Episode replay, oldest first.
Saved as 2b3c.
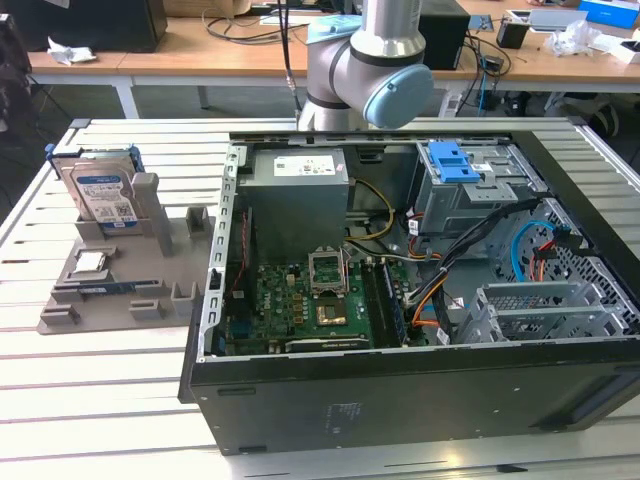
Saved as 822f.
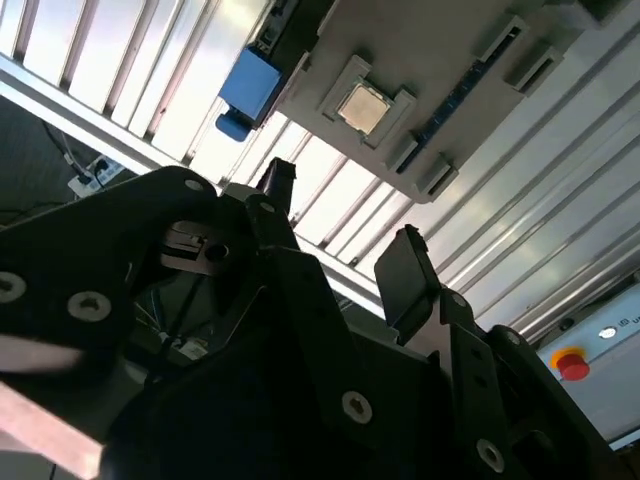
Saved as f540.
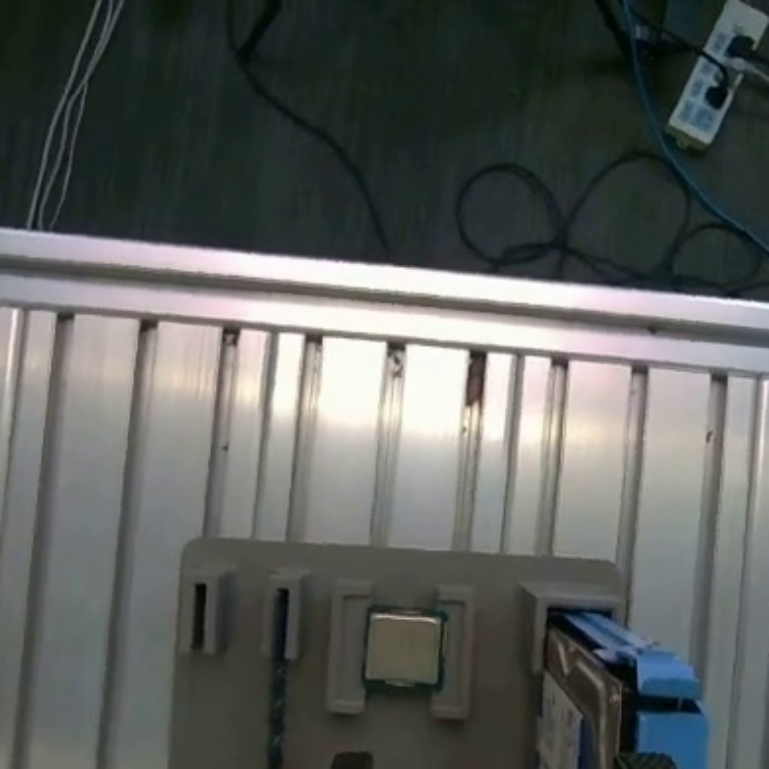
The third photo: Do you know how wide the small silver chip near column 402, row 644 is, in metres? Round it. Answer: 0.03
